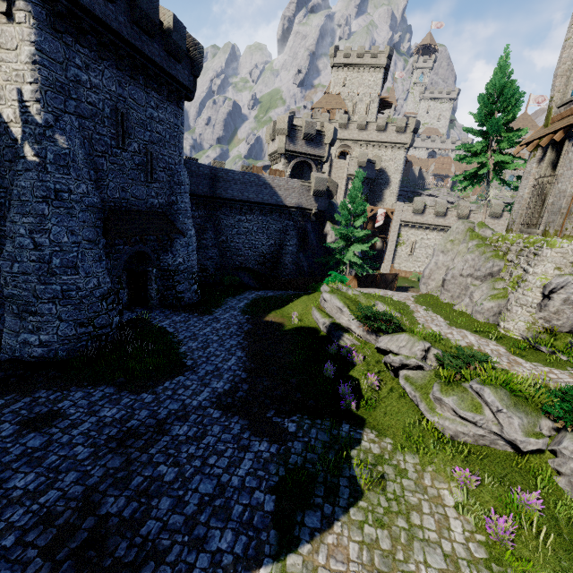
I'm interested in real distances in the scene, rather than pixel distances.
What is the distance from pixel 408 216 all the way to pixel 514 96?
2138 centimetres

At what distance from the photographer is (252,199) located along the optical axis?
27.5 meters

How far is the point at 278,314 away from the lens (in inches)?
832

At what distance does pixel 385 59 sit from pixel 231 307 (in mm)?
59118

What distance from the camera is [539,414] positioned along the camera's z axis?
8.77 metres

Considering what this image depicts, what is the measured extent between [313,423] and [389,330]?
6034 millimetres

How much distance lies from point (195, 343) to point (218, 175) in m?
17.0

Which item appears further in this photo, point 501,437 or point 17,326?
point 17,326

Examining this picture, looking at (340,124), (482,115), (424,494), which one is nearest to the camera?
(424,494)

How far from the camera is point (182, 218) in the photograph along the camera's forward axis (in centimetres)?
2014

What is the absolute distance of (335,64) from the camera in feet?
183

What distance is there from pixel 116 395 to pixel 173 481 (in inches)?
195

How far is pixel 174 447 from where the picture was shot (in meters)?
8.70

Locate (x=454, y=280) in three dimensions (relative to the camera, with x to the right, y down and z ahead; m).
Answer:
(11.61, -0.40, 19.81)

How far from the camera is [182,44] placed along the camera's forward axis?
16.5 meters

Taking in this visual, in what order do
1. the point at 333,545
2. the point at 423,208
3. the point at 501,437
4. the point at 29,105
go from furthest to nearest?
the point at 423,208 → the point at 29,105 → the point at 501,437 → the point at 333,545

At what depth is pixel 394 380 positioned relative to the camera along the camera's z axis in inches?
493

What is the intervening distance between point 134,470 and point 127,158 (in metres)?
14.7

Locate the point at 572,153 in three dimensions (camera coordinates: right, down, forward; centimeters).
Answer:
(1445, -672, 1448)

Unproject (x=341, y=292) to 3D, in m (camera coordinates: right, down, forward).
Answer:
(3.74, 0.39, 19.44)

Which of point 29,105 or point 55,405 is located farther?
point 29,105

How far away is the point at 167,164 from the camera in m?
18.6

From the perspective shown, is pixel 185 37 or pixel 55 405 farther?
pixel 185 37
